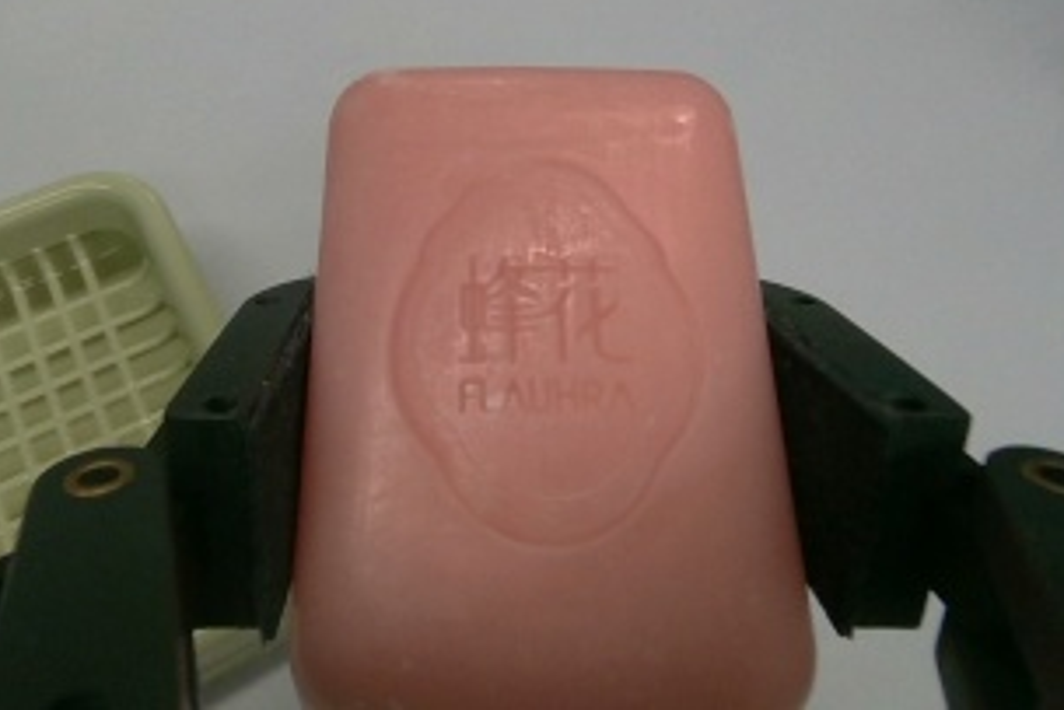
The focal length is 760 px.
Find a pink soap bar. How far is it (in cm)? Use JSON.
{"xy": [551, 554], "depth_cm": 7.3}
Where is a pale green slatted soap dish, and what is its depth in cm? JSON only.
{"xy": [8, 334], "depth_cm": 18.7}
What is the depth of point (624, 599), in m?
0.071
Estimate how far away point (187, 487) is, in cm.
6.9
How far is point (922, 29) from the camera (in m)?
0.281
